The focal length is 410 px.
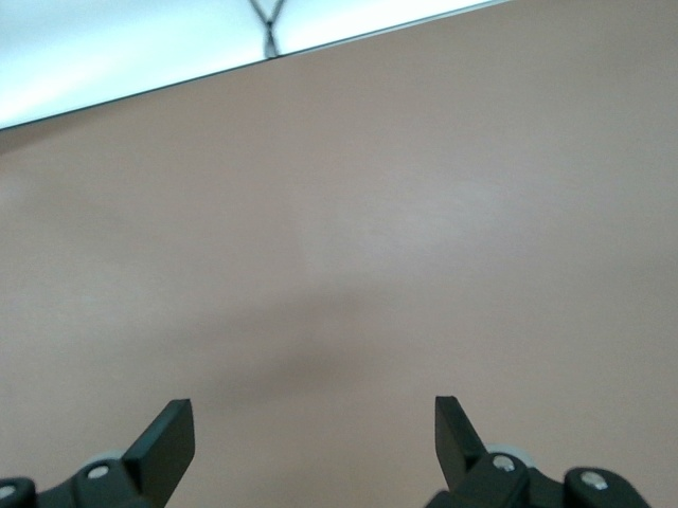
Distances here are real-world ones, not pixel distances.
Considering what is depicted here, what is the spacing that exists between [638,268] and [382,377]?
357mm

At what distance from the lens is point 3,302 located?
59.4cm

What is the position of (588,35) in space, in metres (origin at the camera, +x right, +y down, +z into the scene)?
(0.323, -0.289, 0.531)

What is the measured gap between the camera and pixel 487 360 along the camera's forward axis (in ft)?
1.74

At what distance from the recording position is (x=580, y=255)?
52.8cm

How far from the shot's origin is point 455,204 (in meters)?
0.54

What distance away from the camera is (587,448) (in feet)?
1.68

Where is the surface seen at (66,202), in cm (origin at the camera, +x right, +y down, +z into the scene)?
(-39.7, -7.7, 58.6)

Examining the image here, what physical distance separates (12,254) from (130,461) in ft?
2.09

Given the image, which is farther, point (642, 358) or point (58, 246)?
point (58, 246)

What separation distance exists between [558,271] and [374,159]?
0.28 metres

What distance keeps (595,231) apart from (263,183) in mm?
441

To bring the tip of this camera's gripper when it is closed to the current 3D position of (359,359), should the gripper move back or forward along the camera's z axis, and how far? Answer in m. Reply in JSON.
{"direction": "forward", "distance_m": 0.385}

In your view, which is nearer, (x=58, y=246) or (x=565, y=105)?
(x=565, y=105)

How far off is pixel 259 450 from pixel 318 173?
0.38m

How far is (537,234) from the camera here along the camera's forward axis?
0.53m

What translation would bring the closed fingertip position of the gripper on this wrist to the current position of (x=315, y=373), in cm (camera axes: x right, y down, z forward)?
(-2.5, 9.8, 38.6)

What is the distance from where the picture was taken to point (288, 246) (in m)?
0.55

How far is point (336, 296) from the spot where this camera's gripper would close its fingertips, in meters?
0.39

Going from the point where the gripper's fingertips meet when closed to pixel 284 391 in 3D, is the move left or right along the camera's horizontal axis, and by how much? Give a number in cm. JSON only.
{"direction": "left", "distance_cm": 6.6}

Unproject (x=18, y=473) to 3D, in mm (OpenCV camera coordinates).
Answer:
(-449, 303, 566)

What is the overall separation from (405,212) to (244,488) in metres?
0.43

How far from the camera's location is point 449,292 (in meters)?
0.54

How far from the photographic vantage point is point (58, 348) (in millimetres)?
579
